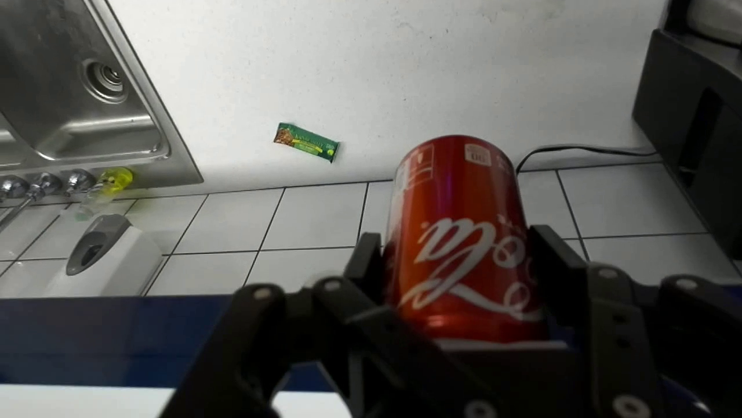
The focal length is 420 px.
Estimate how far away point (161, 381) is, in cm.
27.1
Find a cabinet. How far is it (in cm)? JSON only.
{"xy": [104, 340], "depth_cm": 30.5}
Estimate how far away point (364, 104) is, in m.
0.839
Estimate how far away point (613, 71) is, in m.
0.746
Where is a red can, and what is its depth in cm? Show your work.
Position in the image: (454, 197)
Edge pixels: (386, 259), (527, 232)
Apparent size = sqrt((527 - 386)^2 + (259 - 232)^2) = 144 px
Real size: about 5.1 cm
Distance from the camera = focal length * real size / apparent size = 420 * 5.1 / 144 = 14.9 cm
